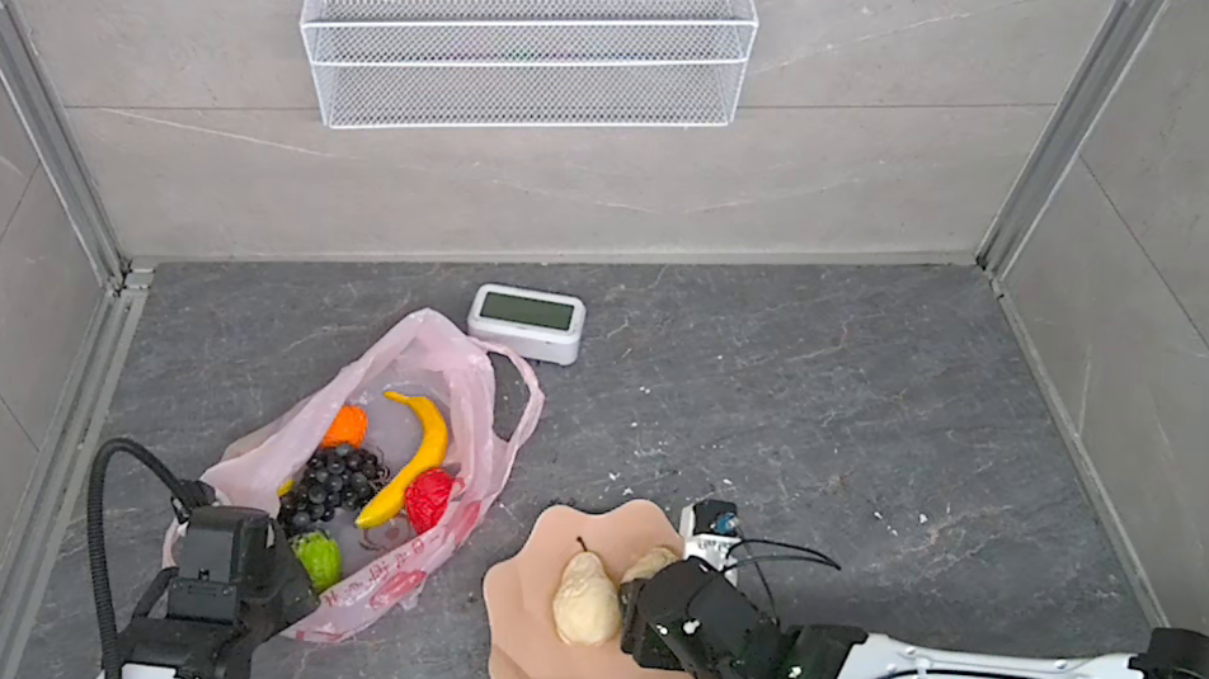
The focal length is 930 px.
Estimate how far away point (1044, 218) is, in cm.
119.0
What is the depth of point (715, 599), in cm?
65.2
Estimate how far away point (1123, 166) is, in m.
1.034
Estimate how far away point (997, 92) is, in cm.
107.9
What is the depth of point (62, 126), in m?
1.089
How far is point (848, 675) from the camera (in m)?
0.604
